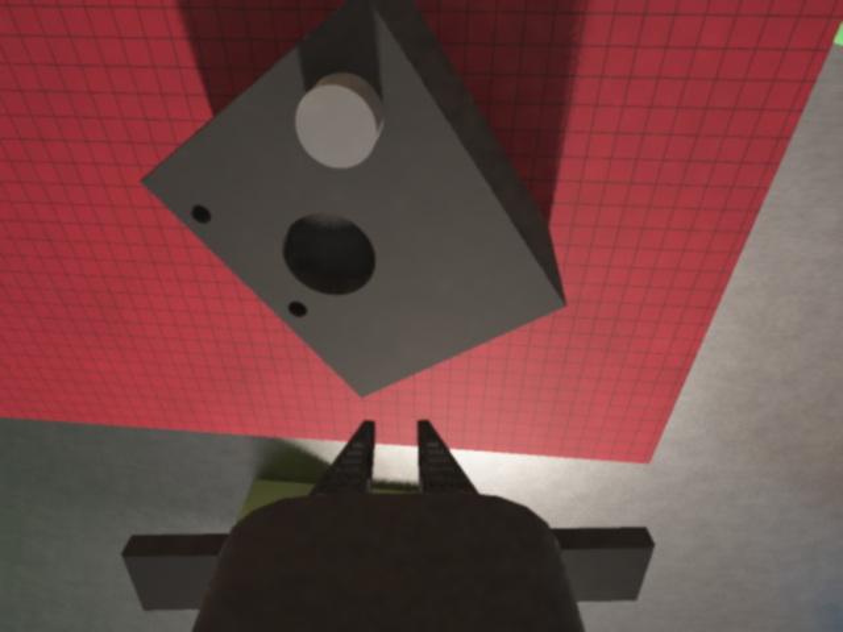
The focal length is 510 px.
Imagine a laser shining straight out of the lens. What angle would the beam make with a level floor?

Roughly 52 deg.

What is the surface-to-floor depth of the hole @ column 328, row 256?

Roughly 1.2cm.

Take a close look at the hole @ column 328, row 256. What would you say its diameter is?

Roughly 3.8cm.

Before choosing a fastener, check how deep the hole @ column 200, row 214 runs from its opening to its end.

Roughly 0.6cm.

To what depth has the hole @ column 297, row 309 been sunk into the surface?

Roughly 0.7cm.

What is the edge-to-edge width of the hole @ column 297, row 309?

Roughly 0.8cm.

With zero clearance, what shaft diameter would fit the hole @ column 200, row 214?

Roughly 0.8cm.

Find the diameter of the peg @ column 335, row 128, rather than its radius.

Roughly 2.5cm.

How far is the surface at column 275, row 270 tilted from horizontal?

Roughly 0 deg.

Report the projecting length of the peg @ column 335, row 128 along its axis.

Roughly 1.5cm.

